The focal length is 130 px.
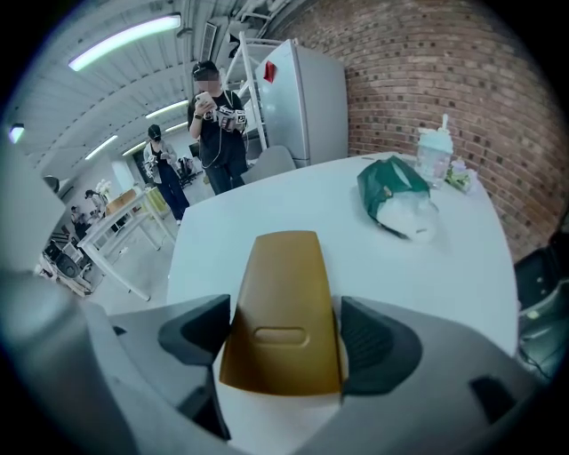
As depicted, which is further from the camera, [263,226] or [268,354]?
[263,226]

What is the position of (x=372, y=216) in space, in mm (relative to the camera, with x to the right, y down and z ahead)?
(112, -17, 154)

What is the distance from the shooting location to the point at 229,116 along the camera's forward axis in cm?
70.0

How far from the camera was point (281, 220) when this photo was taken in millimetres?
218

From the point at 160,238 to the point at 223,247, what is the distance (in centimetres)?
244.2

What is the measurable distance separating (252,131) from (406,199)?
1848mm

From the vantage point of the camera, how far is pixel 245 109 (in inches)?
46.59

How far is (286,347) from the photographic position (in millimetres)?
58

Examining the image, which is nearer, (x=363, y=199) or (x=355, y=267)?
(x=355, y=267)

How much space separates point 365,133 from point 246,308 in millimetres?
1419

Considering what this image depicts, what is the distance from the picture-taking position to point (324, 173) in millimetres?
387

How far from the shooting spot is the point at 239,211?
0.271 metres

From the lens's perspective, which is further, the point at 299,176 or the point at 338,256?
the point at 299,176

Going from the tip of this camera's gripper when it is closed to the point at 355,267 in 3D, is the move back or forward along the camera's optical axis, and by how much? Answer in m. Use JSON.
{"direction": "forward", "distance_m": 0.022}

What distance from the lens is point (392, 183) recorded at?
12.9 cm

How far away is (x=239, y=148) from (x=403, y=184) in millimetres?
1249

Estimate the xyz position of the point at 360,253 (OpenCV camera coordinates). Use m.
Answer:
(0.086, 0.027, 0.141)

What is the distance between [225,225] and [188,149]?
235.31 inches

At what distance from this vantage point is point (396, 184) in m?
0.123

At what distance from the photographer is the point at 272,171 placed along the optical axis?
1062 mm

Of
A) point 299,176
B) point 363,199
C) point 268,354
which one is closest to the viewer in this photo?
point 268,354

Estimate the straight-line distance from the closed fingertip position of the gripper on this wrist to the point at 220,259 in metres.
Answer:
0.102

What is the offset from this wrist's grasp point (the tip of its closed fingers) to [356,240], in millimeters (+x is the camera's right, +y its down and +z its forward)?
(97, -40, 52)

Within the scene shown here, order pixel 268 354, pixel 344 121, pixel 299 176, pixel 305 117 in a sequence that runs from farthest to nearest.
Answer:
pixel 344 121, pixel 305 117, pixel 299 176, pixel 268 354

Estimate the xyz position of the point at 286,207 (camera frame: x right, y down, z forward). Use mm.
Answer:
(2, -42, 249)

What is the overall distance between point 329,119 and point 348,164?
710 millimetres

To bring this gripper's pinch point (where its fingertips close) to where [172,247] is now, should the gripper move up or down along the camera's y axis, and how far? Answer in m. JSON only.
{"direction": "down", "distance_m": 0.180}
